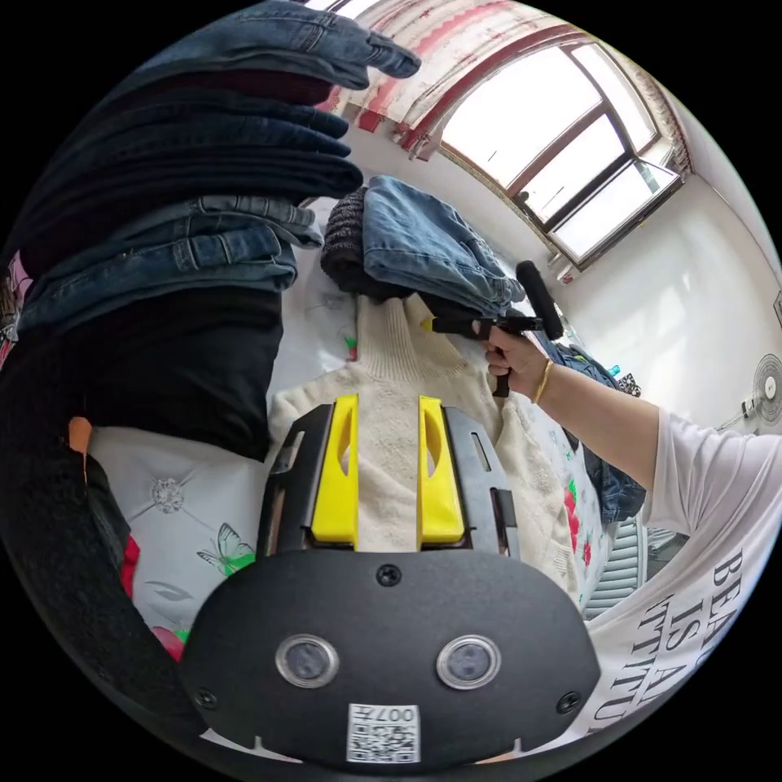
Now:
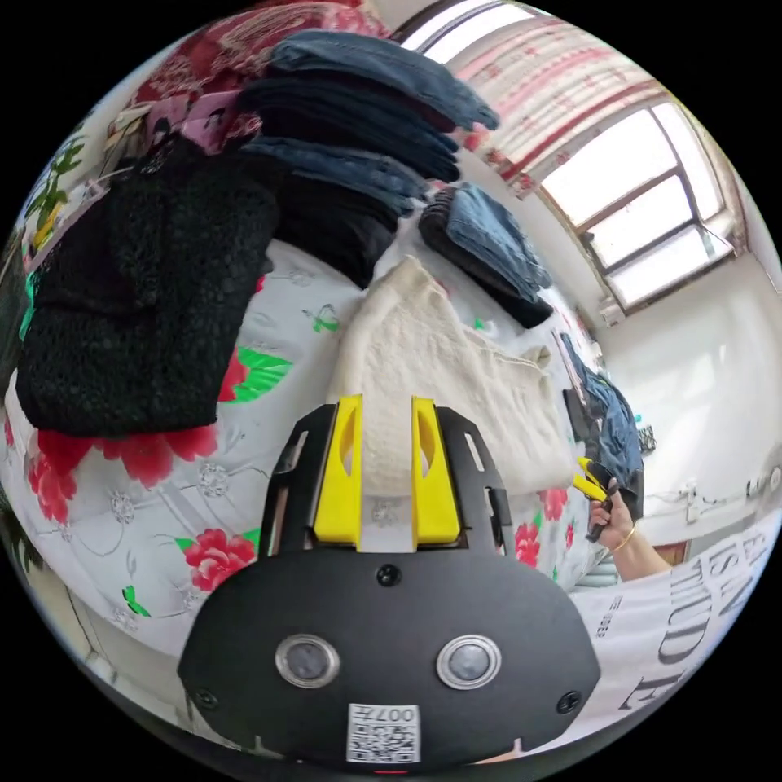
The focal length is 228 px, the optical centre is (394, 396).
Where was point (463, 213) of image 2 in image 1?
[383, 231]
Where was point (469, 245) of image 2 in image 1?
[404, 278]
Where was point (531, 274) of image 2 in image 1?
[498, 293]
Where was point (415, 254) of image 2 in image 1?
[329, 320]
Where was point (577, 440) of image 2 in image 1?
[574, 448]
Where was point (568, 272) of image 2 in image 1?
[509, 240]
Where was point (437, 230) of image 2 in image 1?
[350, 268]
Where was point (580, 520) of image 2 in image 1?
[593, 527]
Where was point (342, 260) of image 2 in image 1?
[208, 435]
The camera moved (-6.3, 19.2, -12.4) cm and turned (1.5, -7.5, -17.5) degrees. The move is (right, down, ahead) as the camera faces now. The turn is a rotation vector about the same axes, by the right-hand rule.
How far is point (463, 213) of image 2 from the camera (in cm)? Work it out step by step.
Match in image 1: (383, 231)
Lens distortion: too large to triangulate
Depth by eye: about 38.9 cm
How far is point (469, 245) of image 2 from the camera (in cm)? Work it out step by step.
Match in image 1: (404, 278)
Lens distortion: too large to triangulate
Depth by eye: about 43.7 cm
